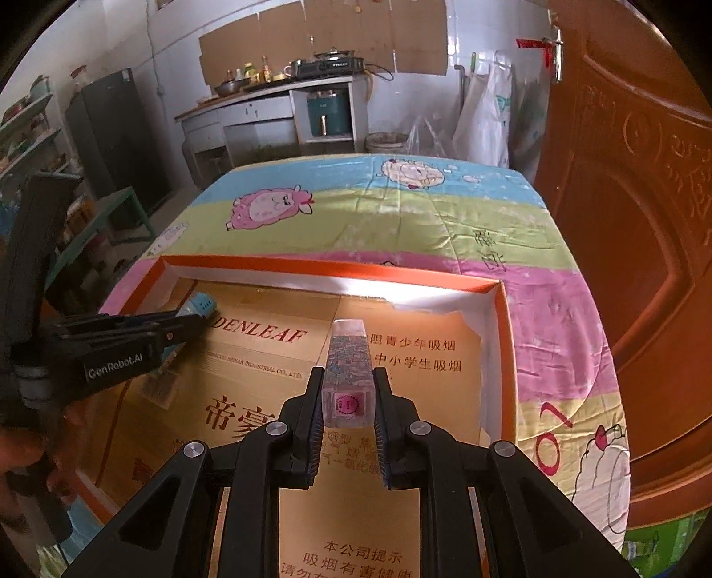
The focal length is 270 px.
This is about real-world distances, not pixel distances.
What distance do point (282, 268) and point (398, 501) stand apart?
17.3 cm

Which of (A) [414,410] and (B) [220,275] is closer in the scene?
(A) [414,410]

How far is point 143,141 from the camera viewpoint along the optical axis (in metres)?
1.632

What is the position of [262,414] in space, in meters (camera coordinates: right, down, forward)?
(-0.052, 0.065, 0.149)

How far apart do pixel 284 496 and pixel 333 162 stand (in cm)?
43.1

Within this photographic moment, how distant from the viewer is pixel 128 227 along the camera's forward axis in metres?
1.773

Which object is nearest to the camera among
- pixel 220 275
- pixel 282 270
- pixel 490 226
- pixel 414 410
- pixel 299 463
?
pixel 299 463

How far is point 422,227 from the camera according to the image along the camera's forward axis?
260 millimetres

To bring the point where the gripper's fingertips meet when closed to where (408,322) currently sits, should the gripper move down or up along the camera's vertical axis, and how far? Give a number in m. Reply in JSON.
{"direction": "up", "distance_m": 0.025}

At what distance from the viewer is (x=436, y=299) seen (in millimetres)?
182

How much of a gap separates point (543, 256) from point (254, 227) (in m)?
0.313

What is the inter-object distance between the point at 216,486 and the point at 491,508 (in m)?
0.080

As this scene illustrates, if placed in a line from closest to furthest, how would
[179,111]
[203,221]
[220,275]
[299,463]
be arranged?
[299,463] → [220,275] → [203,221] → [179,111]

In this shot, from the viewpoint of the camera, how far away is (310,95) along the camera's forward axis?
120.2 cm

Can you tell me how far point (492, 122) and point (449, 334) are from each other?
114.4 centimetres

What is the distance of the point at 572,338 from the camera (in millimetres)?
162

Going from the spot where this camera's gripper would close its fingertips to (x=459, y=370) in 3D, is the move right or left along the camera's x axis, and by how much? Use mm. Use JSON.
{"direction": "right", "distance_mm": 65}

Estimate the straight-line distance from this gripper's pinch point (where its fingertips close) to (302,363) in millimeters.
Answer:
54

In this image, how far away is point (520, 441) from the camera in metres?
0.126

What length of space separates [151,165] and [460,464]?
2.914m

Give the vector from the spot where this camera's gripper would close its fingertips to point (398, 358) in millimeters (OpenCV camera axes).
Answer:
(28, -3, 38)

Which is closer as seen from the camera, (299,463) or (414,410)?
(299,463)

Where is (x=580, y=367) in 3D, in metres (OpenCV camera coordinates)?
(0.170, 0.046, 0.146)

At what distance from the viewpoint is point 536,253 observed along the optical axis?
8.90 inches

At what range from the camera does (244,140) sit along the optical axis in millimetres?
1513

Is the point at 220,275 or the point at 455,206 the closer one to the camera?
the point at 220,275

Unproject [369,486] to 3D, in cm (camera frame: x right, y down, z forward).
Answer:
(0.9, 9.5, 12.1)
